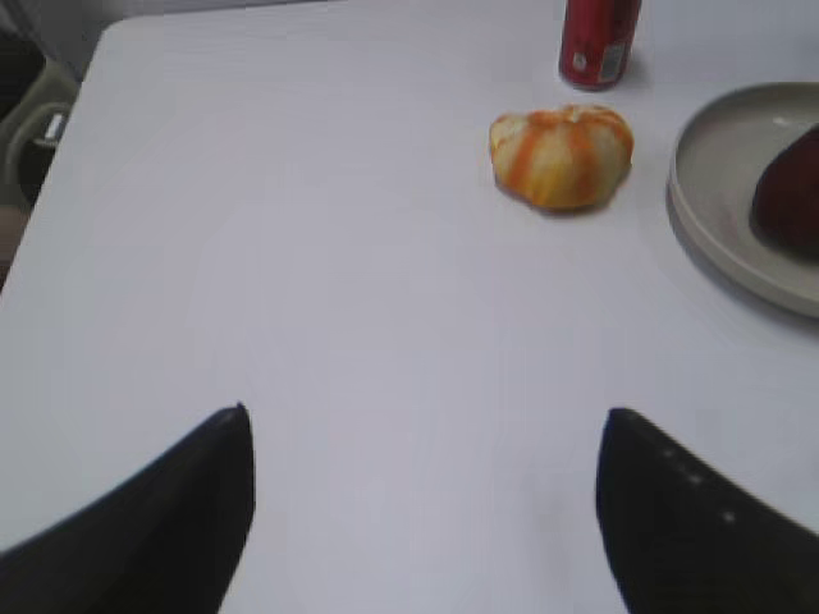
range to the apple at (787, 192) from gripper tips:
14.2 in
